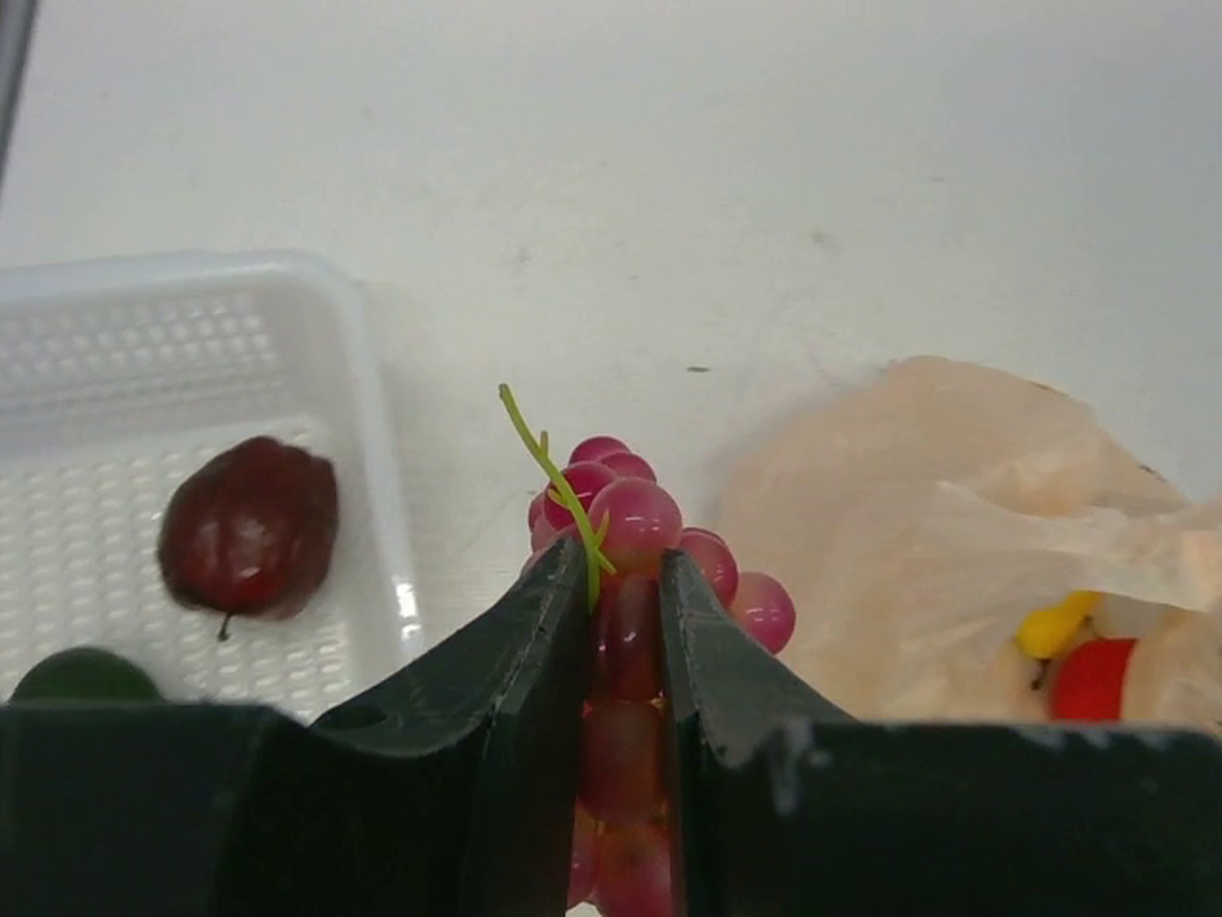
Q1. How wide should I open the fingers to get around the dark red round fruit located at (249, 526) in centimeters? Round it.
A1. 7 cm

Q2. Distance from camera: which is greater, the bright red fruit located at (1095, 677) or the dark red round fruit located at (249, 526)?
A2. The bright red fruit

Q3. The dark red round fruit located at (249, 526) to the white basket located at (136, 277), how far in centimeters? Round it.
A3. 11 cm

